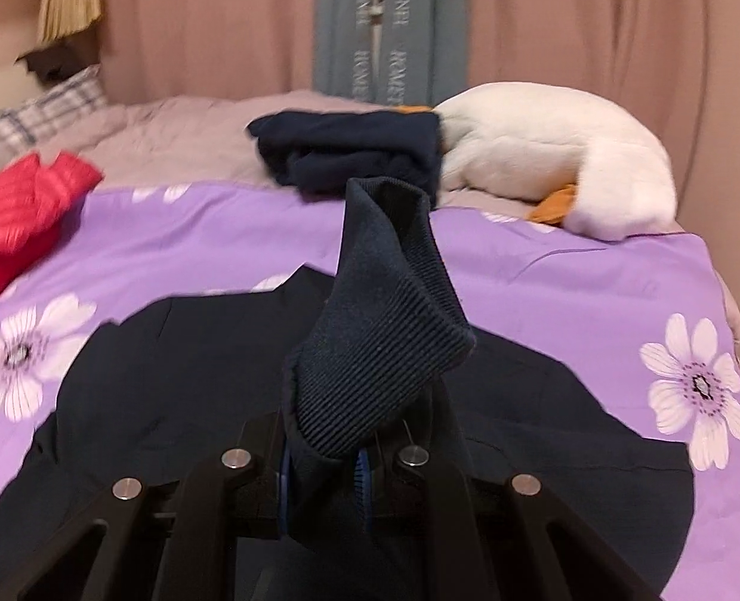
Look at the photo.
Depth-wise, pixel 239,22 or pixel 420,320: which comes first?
Pixel 420,320 is the nearer one.
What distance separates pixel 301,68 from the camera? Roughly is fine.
Estimated at 1016 millimeters.
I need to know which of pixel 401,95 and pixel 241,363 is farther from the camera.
That's pixel 401,95.
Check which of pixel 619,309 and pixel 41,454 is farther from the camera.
Pixel 619,309 is the farther one.
